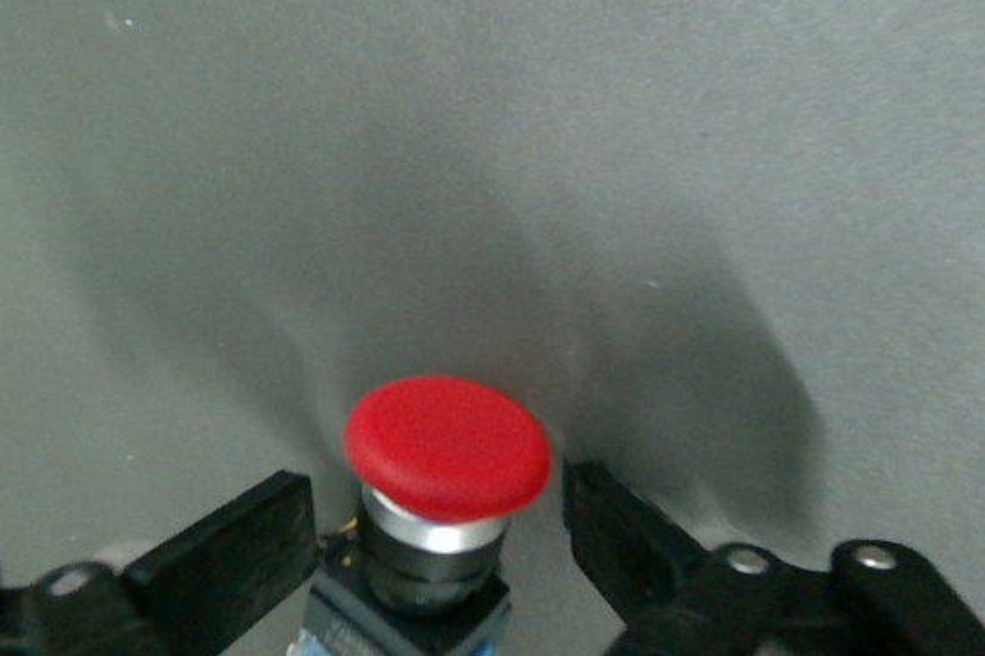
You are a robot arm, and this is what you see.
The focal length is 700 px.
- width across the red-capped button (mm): 38
